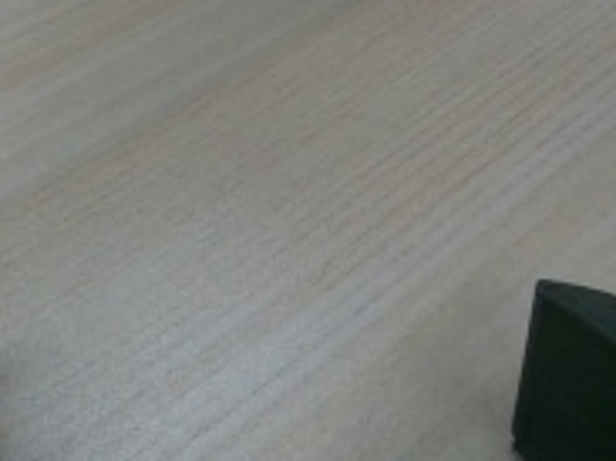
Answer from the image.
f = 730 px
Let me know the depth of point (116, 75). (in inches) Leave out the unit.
5.3
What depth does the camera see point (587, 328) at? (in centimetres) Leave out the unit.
8.2
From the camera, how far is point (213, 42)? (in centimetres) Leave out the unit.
14.3
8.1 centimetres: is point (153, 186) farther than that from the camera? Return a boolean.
True
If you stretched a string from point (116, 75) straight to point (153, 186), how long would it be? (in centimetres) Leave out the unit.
2.7
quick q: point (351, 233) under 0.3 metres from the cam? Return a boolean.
True
